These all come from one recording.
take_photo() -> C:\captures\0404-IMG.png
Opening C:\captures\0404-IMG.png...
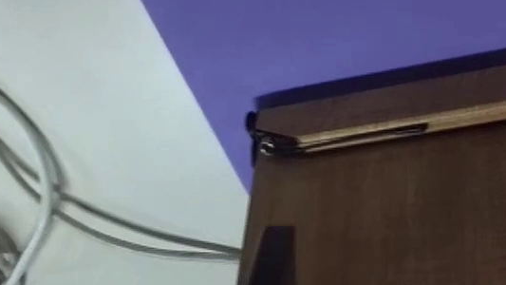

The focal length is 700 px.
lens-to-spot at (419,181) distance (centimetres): 41
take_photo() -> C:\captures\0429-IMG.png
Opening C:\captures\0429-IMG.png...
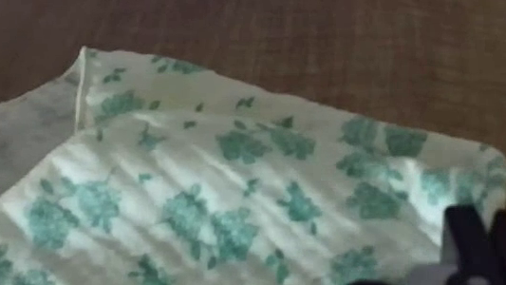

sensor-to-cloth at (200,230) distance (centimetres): 19
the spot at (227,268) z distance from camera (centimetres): 19
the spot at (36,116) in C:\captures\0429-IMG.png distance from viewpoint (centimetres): 24
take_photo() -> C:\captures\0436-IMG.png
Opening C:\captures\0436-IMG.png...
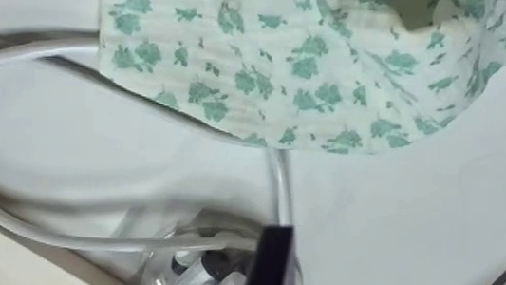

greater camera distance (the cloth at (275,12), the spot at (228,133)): spot at (228,133)
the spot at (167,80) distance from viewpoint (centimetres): 43
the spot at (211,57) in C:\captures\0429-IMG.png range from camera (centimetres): 26
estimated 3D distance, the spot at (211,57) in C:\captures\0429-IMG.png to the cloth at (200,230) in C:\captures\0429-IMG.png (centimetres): 9
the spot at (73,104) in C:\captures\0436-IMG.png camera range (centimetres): 45
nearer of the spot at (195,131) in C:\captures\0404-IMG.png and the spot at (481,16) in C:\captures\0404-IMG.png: spot at (481,16) in C:\captures\0404-IMG.png
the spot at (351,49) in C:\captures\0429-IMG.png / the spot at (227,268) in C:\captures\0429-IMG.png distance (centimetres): 11
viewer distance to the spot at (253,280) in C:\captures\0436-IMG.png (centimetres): 13
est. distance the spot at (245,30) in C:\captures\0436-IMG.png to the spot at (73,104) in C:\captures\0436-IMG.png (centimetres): 12
